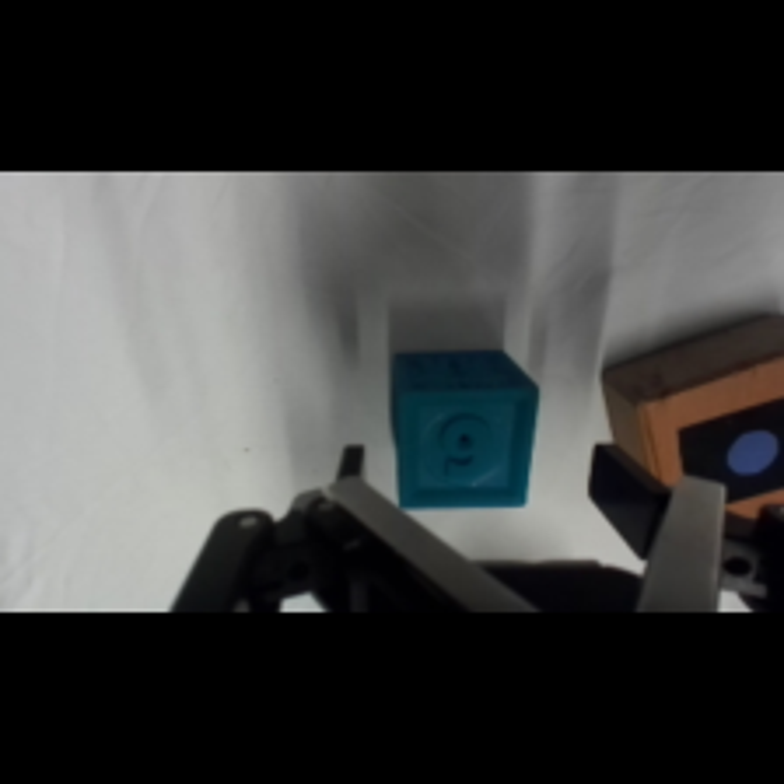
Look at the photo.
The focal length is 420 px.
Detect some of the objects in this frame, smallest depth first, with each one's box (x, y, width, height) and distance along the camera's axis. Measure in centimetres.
1. teal cube block: [392, 350, 147, 161]; 17.2 cm
2. orange wooden box: [602, 315, 182, 203]; 18.2 cm

